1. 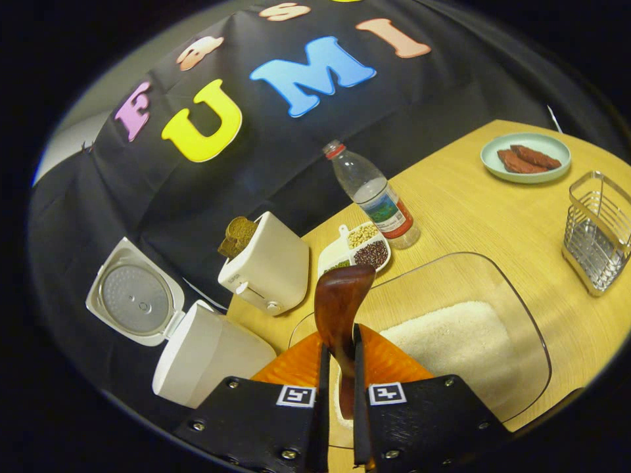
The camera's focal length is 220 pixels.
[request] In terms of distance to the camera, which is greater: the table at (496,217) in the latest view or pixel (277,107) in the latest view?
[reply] pixel (277,107) in the latest view
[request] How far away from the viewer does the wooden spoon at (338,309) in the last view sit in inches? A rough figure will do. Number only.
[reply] 4
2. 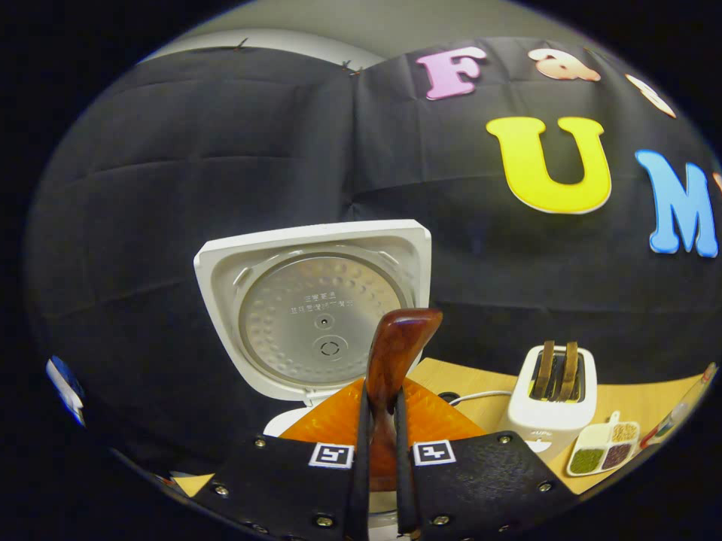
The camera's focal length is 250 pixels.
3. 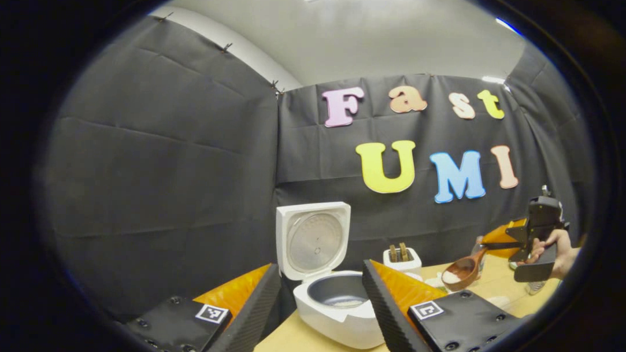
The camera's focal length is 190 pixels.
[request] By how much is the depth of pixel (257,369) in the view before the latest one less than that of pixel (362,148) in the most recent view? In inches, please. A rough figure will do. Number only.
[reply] 32
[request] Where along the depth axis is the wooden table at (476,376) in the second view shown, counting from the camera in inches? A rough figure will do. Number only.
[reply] 19
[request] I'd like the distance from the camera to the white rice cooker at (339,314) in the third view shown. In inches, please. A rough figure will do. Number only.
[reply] 12
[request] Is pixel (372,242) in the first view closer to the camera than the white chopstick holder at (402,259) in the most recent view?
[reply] yep
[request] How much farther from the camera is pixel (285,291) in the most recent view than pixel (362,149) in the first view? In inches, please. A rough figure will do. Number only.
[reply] 16
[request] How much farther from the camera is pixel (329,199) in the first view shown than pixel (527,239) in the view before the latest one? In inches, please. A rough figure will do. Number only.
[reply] 8
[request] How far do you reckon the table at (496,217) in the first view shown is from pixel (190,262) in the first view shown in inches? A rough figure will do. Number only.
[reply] 43
